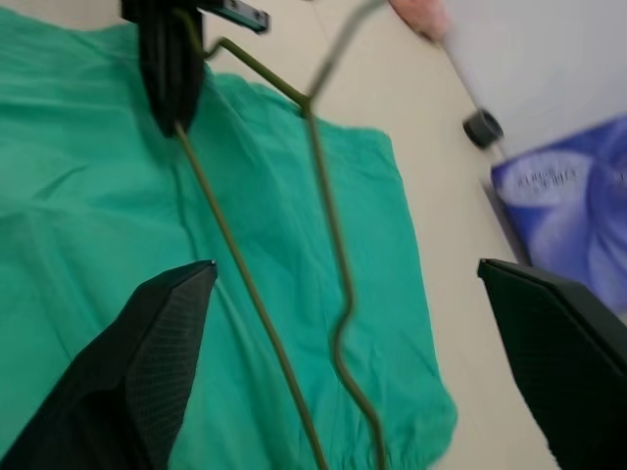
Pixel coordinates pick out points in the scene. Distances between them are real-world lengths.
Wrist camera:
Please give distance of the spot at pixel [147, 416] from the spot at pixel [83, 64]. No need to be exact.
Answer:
246 millimeters.
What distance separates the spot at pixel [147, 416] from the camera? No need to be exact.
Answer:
64 millimeters.
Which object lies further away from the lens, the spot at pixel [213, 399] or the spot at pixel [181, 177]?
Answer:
The spot at pixel [181, 177].
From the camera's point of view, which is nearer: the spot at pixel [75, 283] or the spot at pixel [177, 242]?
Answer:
The spot at pixel [75, 283].
